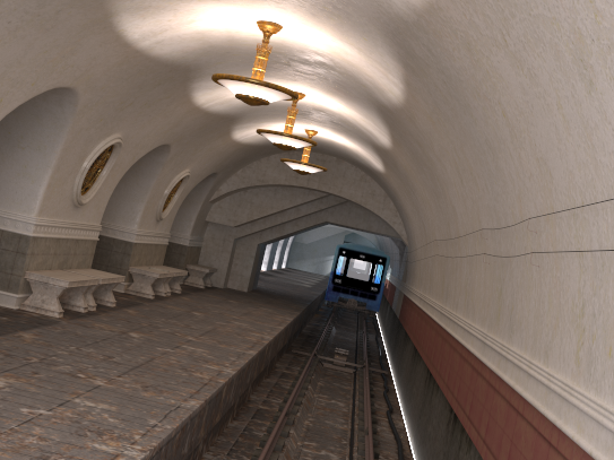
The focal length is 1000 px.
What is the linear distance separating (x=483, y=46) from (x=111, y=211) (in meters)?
13.7

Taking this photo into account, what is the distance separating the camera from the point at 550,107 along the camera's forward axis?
220 inches

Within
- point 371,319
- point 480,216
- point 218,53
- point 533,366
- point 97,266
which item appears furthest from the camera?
point 371,319

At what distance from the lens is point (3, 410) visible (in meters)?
7.38

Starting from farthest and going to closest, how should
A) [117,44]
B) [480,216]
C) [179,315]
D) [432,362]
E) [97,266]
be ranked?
1. [97,266]
2. [179,315]
3. [432,362]
4. [117,44]
5. [480,216]

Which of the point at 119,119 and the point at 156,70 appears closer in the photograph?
the point at 156,70

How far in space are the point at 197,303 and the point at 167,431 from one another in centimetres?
1268

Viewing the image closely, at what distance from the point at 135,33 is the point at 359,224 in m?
17.3

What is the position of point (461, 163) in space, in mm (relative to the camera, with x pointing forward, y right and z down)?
(10100, 1563, -675)

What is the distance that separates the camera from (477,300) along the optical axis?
1038cm

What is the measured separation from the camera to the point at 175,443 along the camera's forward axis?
8.35 meters

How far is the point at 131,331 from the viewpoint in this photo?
44.6 feet

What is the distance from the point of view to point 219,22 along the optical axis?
11.4 meters

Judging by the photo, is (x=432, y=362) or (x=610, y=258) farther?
(x=432, y=362)

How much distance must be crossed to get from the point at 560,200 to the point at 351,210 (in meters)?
22.1

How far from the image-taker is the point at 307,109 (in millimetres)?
17791

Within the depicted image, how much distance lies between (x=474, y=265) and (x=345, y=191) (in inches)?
583

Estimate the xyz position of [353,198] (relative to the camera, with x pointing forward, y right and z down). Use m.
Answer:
(25.57, 1.18, -0.81)

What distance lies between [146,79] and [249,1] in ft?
11.1

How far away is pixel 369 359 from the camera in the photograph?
2703cm

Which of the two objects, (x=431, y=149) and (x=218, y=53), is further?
(x=218, y=53)

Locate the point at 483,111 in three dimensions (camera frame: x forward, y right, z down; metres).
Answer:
(7.68, 1.36, -0.91)

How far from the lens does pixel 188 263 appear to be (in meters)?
25.8
